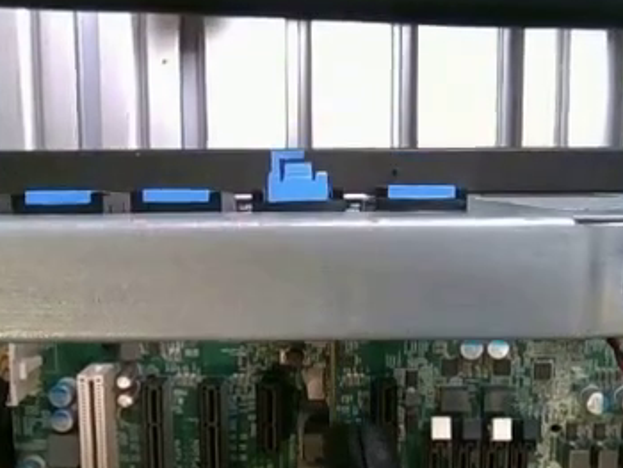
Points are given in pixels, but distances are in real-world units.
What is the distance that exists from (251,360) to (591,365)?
12.2 centimetres

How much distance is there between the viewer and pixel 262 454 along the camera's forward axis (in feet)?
0.828

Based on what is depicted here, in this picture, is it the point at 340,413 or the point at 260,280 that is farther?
the point at 340,413

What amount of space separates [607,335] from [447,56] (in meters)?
0.183

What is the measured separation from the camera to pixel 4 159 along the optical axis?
249 mm

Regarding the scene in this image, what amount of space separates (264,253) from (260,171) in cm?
15.7

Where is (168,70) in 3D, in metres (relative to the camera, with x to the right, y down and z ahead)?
(-0.053, -0.060, 0.260)

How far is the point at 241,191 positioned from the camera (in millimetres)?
249

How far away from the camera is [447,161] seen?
24.9 cm

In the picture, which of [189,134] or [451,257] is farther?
[189,134]

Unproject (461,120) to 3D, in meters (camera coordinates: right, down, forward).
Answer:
(0.056, -0.042, 0.264)

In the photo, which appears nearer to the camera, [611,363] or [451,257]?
[451,257]

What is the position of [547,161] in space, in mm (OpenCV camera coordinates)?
(83, -26, 249)

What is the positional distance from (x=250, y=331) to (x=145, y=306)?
15mm

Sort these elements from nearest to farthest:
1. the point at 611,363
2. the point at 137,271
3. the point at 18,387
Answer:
the point at 137,271
the point at 18,387
the point at 611,363

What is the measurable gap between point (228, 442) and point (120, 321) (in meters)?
0.167

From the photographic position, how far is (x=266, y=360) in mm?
251

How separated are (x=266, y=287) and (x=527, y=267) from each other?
36mm

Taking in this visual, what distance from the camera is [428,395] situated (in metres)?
0.251

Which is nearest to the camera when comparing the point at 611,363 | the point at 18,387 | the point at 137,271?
the point at 137,271

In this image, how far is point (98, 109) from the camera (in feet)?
0.853

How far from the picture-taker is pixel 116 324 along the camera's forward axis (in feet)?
0.313

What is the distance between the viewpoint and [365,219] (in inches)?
3.80
